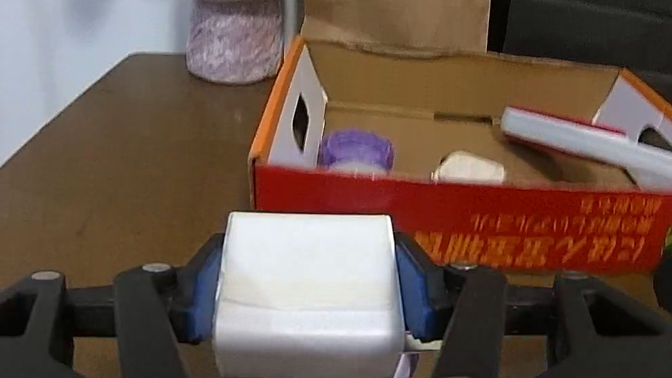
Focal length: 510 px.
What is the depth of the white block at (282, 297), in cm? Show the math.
True span ≈ 4.4 cm
Edges: (215, 296), (401, 301)
Apparent span = √((401 − 215)² + (301 − 296)²) = 186 px
Depth = focal length × true span / apparent span = 510 × 4.4 / 186 = 12.1 cm
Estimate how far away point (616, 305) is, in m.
0.080
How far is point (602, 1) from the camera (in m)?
0.449
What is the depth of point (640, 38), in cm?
45.5
